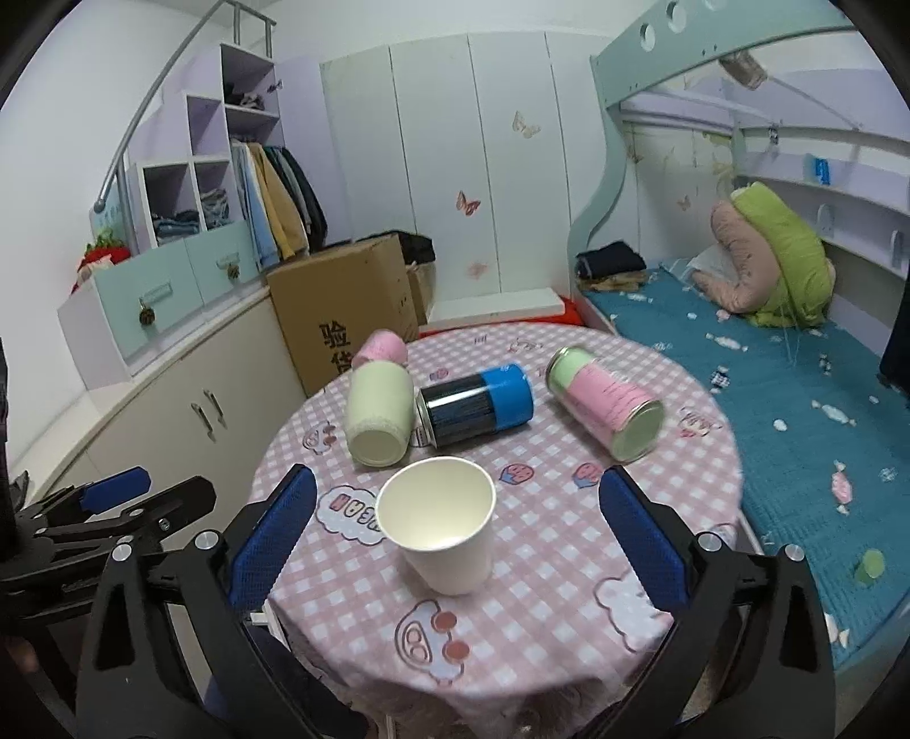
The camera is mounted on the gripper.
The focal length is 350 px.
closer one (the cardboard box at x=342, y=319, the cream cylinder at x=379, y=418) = cream cylinder
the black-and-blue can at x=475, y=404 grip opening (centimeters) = 6.4
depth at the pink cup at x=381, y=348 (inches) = 19.9
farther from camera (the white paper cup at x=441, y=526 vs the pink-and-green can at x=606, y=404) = pink-and-green can
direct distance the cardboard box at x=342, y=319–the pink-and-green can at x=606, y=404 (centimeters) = 103.4
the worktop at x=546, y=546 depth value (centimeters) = 24.2
